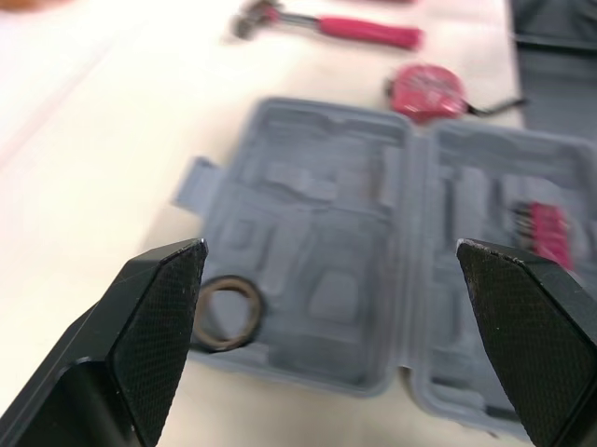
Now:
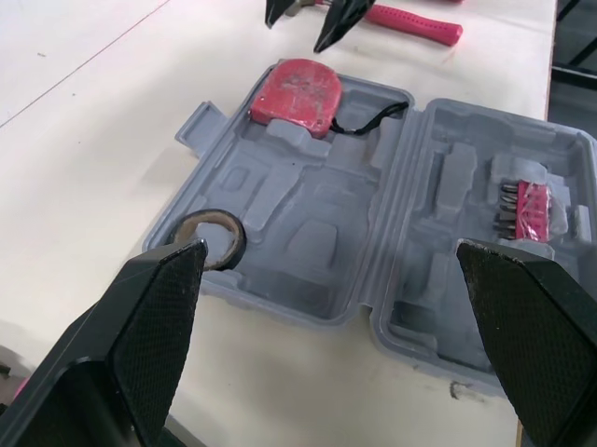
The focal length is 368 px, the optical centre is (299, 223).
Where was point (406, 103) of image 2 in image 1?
[405, 129]
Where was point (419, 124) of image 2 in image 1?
[423, 151]
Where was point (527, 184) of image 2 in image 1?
[541, 207]
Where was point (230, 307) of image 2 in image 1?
[260, 382]
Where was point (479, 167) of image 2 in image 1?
[490, 192]
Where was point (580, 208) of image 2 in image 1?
[594, 224]
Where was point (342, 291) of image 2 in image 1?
[374, 349]
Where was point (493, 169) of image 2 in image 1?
[504, 192]
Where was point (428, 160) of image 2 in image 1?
[437, 190]
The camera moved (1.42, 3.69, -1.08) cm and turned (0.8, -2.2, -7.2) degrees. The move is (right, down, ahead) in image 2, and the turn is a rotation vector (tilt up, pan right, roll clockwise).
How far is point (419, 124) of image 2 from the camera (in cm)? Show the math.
Match in image 1: (423, 151)
Lens distortion: small
With the camera's turn undone = (423, 151) rotated by (-0.8, 2.2, 7.2) degrees = (446, 172)
Disparity in y = 172 − 124 = 48 px
Pixels from centre = 172 − 223 = -51 px
Depth = (focal length × move down − pixels from centre × move ahead) / disparity = (368 × 3.69 − (-51) × (-1.08)) / 48 = (1357.92 − 55.08) / 48 = 1302.84 / 48 = 27.1 cm
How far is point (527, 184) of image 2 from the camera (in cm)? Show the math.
Match in image 1: (541, 207)
Lens distortion: small
With the camera's turn undone = (541, 207) rotated by (-0.8, 2.2, 7.2) degrees = (562, 244)
Disparity in y = 244 − 184 = 60 px
Pixels from centre = 244 − 223 = 21 px
Depth = (focal length × move down − pixels from centre × move ahead) / disparity = (368 × 3.69 − 21 × (-1.08)) / 60 = (1357.92 − (-22.68)) / 60 = 1380.6 / 60 = 23.0 cm
